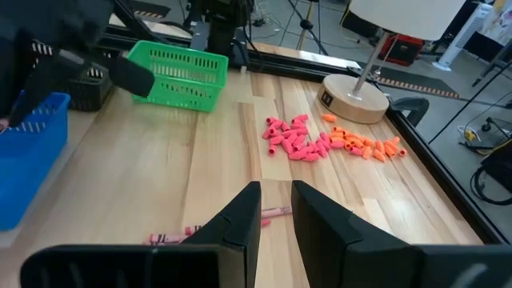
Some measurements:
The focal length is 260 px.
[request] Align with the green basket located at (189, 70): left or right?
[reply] left
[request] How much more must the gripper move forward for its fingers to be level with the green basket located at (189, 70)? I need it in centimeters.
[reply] 39.6 centimeters
